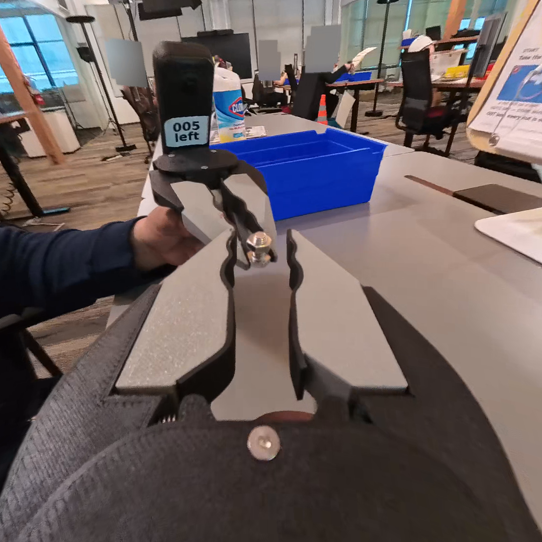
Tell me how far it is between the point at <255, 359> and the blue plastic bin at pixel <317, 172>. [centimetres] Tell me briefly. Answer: 31.1 cm or so.
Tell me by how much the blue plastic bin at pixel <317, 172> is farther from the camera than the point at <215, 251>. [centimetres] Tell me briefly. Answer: Depth difference is 31.8 cm.
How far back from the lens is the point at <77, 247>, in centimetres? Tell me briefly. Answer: 31.6 cm or so.
